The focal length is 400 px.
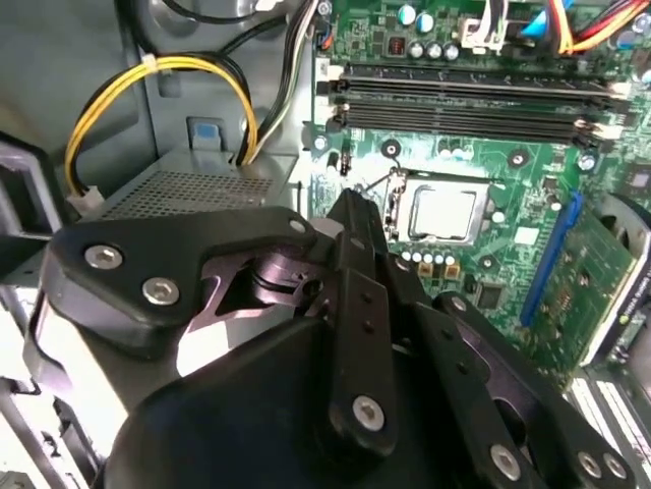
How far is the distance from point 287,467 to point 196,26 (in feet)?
0.796

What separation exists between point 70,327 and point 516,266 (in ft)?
0.887

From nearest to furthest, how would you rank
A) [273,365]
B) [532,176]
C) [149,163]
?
[273,365], [532,176], [149,163]

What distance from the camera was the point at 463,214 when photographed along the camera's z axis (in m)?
0.254

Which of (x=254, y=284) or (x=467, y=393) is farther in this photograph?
(x=254, y=284)

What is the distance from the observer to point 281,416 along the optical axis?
0.212 feet

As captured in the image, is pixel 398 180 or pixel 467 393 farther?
pixel 398 180

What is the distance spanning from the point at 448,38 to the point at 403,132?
0.055 meters

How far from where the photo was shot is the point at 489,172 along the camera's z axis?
24.3 centimetres

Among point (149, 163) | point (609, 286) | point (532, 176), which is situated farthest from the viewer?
point (149, 163)

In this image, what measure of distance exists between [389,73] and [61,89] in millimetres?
158

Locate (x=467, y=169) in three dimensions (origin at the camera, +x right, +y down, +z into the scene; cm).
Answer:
(8.7, -4.4, 24.4)

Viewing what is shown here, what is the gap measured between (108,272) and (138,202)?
5.78 inches

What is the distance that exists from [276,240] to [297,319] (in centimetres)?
2.4

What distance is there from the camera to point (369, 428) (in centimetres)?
6.1

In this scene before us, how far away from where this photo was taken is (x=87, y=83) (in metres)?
0.204

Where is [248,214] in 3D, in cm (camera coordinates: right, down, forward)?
(-2.0, -0.7, 10.8)

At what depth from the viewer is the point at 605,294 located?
20.1cm

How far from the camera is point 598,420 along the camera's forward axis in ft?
0.905

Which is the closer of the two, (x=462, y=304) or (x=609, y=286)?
(x=462, y=304)

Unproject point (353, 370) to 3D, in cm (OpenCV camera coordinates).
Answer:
(0.5, 2.2, 7.1)

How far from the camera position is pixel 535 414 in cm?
9.1

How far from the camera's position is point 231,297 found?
0.352 ft
